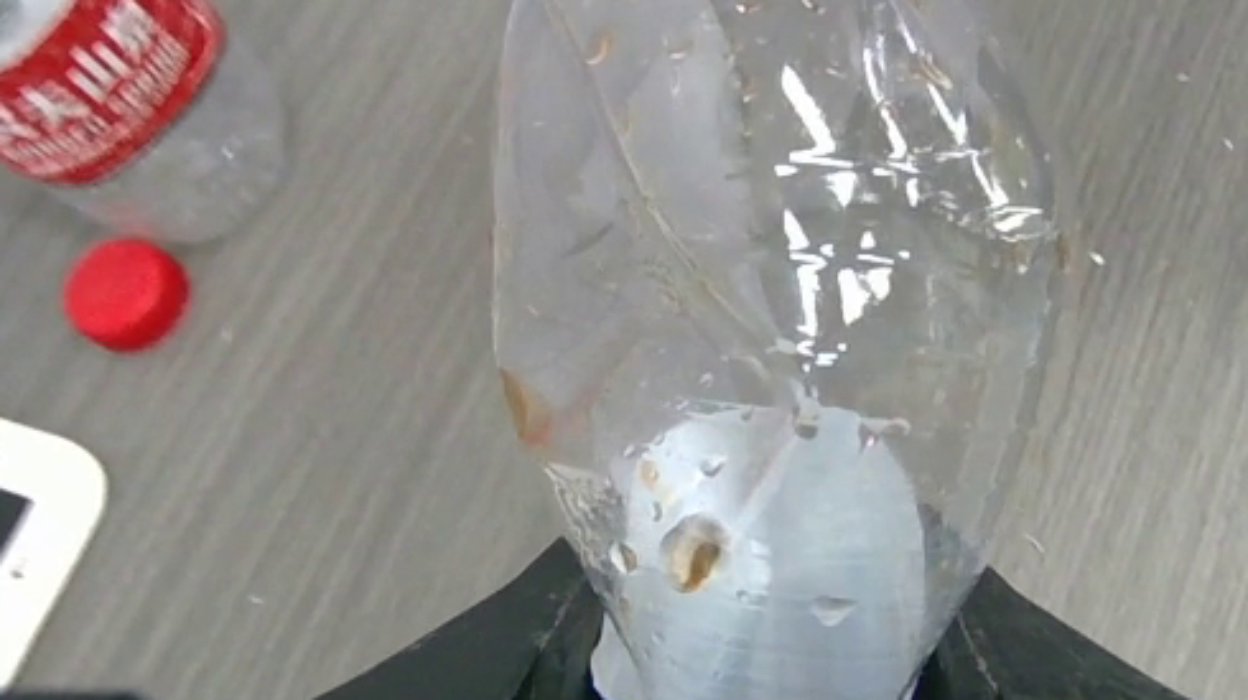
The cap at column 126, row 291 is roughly 3 cm across.
